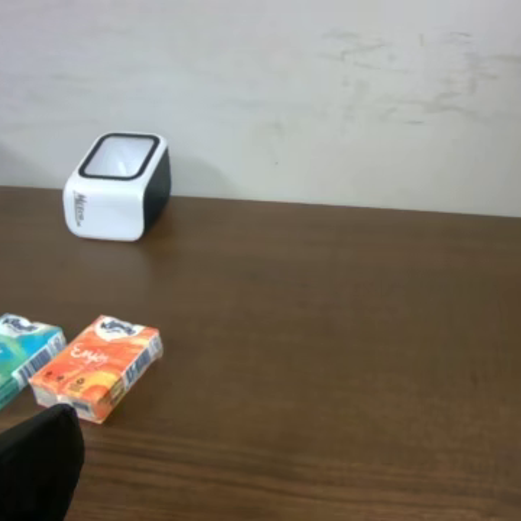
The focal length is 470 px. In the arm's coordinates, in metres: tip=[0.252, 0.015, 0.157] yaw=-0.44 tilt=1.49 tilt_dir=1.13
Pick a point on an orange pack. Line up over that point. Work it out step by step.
Orange pack: pixel (87, 378)
Where the gripper would land: below the image
Offset right in the image ≈ -0.135 m
Offset up in the image ≈ 0.155 m
Image right, in the arm's axes = (cos(yaw), sin(yaw)) = (cos(-0.44), sin(-0.44)) = (0.905, -0.426)
Image up, in the arm's axes = (-sin(yaw), cos(yaw)) = (0.426, 0.905)
Move = offset right × image right + offset up × image up = -0.135 × (0.905, -0.426) + 0.155 × (0.426, 0.905) = (-0.056, 0.198) m
New position = tip + move = (0.252, 0.015) + (-0.056, 0.198) = (0.196, 0.213) m
Distance to move = √((-0.056)² + 0.198²) = 0.206 m
Lined up already (within 0.02 m)? 0.206 ≥ 0.02, so no
